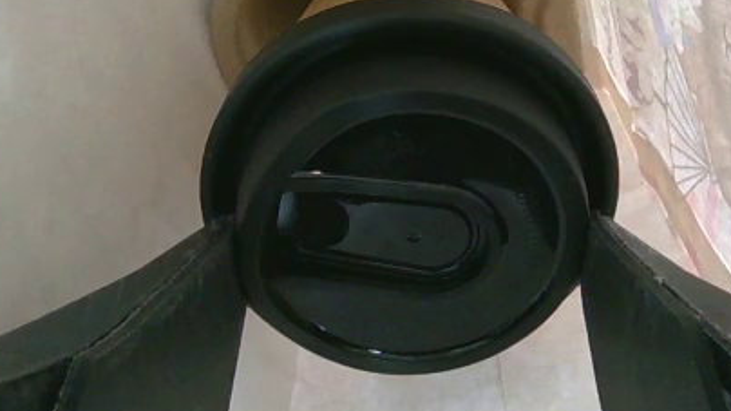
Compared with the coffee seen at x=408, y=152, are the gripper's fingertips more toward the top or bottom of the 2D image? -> bottom
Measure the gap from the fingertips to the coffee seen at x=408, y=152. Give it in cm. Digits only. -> 1.7
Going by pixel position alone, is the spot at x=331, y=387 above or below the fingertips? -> below
